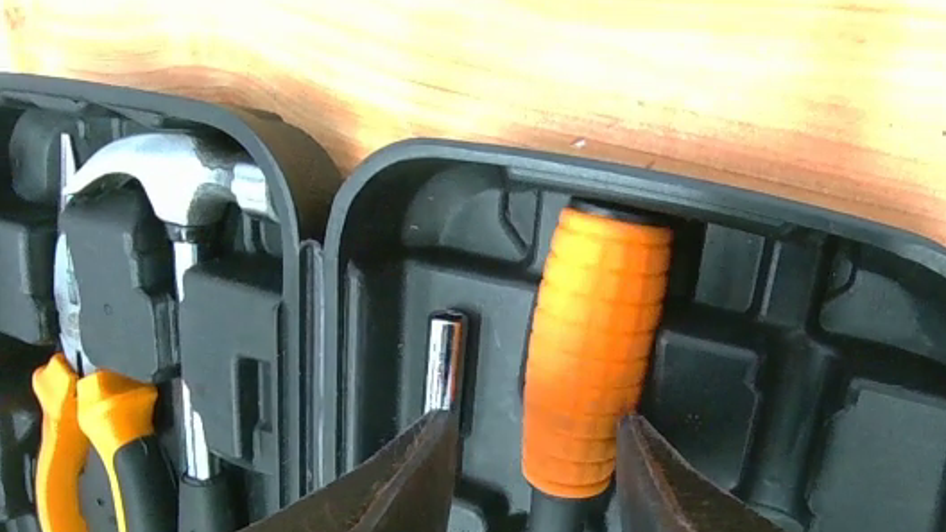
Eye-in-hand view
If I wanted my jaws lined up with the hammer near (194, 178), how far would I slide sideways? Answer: left by 90 millimetres
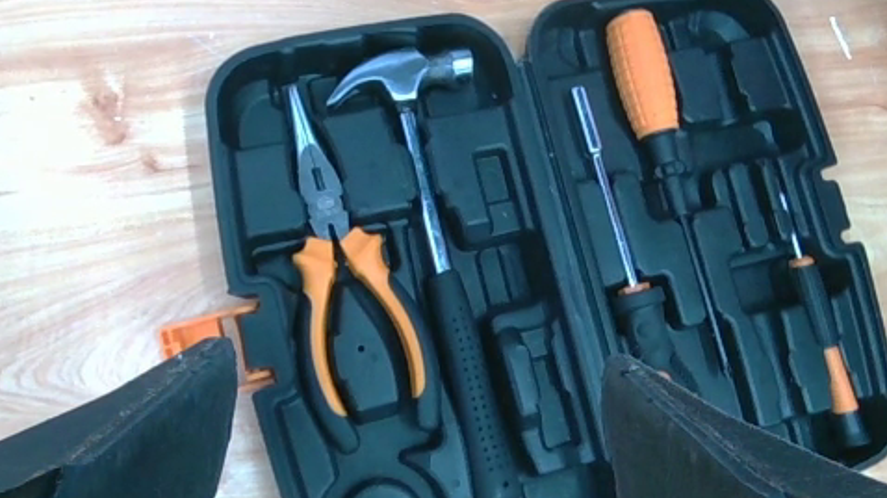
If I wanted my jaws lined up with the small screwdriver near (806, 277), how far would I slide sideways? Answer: right by 189 millimetres
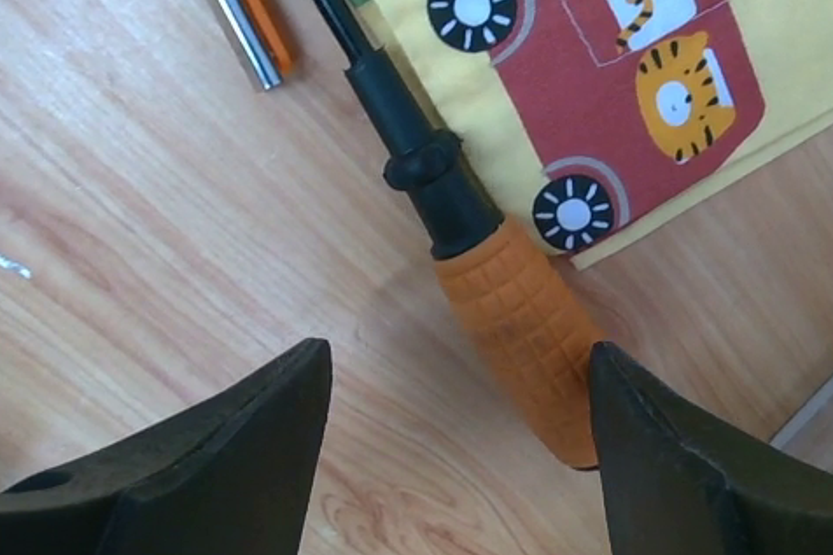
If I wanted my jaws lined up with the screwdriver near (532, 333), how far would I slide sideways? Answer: right by 16 millimetres
